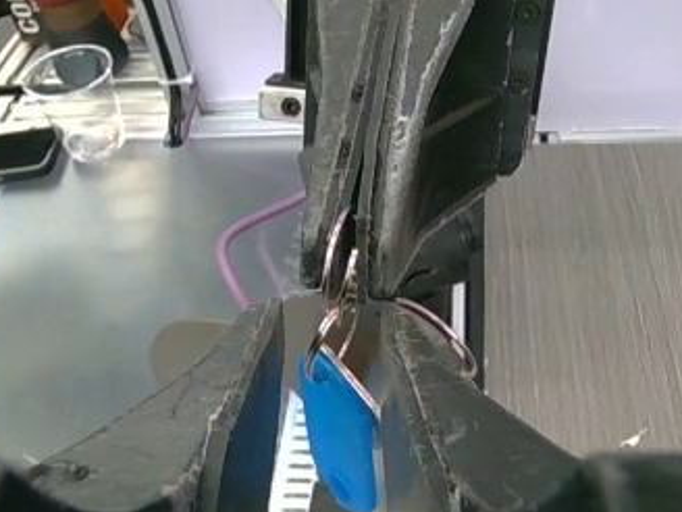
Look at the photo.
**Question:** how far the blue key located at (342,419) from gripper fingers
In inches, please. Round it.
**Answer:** Distance is 1in.

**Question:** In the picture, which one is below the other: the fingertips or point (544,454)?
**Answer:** Point (544,454) appears below the fingertips in the picture.

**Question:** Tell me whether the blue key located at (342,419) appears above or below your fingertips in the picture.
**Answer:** The blue key located at (342,419) appears below the fingertips in the picture.

